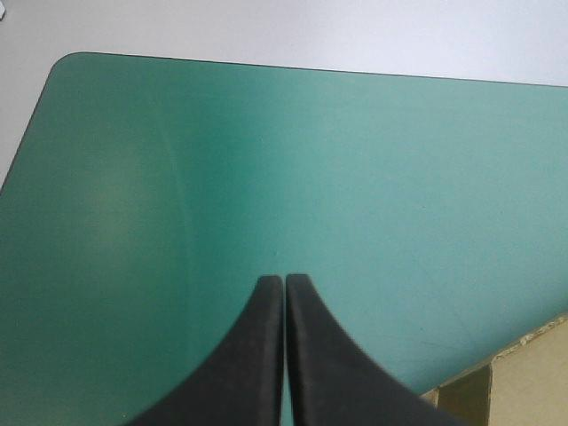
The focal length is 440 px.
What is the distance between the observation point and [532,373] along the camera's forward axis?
32.9cm

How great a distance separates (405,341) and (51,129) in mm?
355

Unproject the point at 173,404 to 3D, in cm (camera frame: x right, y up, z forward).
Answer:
(-1.5, -3.1, 6.4)

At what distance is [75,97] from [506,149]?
1.383 ft

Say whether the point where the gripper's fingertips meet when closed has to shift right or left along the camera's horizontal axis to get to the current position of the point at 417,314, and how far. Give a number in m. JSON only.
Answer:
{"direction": "right", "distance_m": 0.108}

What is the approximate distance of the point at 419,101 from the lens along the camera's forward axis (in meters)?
0.464

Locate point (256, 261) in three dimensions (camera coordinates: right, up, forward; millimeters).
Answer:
(-19, -57, 356)

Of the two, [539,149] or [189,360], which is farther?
[539,149]

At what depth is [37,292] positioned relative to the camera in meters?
0.329

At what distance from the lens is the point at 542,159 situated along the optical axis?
0.435m

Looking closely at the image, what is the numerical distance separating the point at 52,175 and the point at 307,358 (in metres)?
0.365

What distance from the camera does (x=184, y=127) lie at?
415mm

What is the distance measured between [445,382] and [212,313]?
179 mm

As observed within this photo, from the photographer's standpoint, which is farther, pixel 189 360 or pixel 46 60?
pixel 46 60

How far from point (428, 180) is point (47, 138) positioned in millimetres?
350

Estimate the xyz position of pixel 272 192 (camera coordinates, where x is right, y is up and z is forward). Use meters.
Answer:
(-0.007, -0.001, 0.389)

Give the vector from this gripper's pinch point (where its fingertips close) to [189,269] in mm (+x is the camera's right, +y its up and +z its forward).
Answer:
(-74, -30, 228)

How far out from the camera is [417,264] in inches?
14.69

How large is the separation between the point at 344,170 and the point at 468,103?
0.546ft

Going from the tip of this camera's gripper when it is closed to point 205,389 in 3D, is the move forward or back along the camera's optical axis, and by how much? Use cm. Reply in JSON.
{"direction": "back", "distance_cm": 5.2}

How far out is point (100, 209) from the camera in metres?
0.366

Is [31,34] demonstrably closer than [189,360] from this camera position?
No

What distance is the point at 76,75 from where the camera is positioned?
1.429 feet

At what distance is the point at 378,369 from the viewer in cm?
7.2

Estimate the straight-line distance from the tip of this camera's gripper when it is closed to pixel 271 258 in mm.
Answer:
240
